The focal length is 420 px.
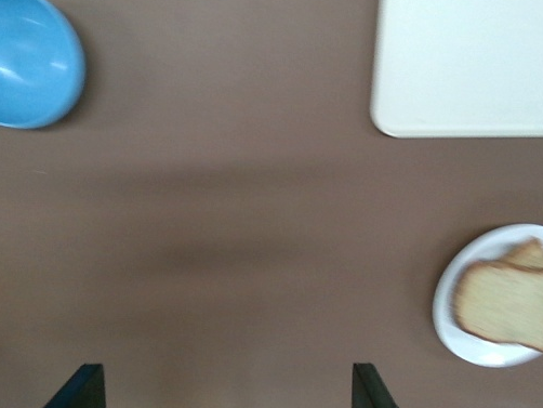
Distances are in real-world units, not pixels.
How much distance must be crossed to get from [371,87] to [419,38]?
0.078 meters

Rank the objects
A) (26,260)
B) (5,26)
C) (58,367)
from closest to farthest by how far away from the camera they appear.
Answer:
1. (5,26)
2. (26,260)
3. (58,367)

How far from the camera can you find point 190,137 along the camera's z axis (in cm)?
50.0

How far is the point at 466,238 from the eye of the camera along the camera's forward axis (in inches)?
23.52

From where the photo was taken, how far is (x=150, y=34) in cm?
46.3

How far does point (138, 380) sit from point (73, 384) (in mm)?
508

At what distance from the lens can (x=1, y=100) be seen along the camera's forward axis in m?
0.439

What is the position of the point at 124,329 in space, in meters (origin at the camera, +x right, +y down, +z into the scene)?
(-0.199, 0.170, 0.556)

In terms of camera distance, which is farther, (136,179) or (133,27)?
(136,179)

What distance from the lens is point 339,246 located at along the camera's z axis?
1.868 ft

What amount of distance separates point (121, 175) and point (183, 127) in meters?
0.095

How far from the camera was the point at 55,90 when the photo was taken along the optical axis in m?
0.451

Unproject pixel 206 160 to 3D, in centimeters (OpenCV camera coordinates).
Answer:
(-8.0, -5.3, 51.0)

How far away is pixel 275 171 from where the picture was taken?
1.730 ft

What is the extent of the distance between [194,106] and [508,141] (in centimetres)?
41.3

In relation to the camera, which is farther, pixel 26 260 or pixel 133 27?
pixel 26 260

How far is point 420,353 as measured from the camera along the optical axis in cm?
64.1

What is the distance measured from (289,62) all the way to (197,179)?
0.177 meters

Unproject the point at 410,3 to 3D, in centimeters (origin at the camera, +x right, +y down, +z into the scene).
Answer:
(16.2, -23.3, 49.6)

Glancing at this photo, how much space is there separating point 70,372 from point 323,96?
0.501 meters

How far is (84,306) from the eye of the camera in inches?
21.21

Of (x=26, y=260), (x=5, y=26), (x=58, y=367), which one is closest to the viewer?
(x=5, y=26)

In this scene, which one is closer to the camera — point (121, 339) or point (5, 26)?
point (5, 26)
